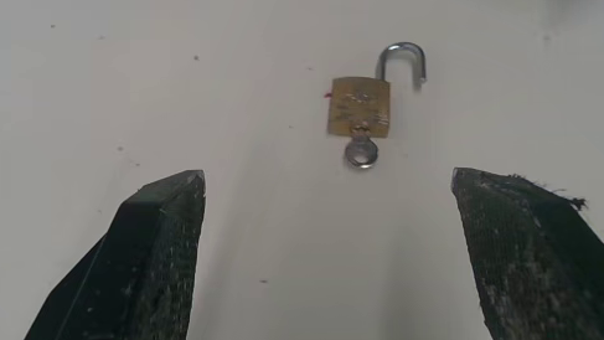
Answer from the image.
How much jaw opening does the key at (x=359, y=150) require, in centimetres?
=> about 1.2cm
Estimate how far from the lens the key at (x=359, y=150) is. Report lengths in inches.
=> about 7.5in
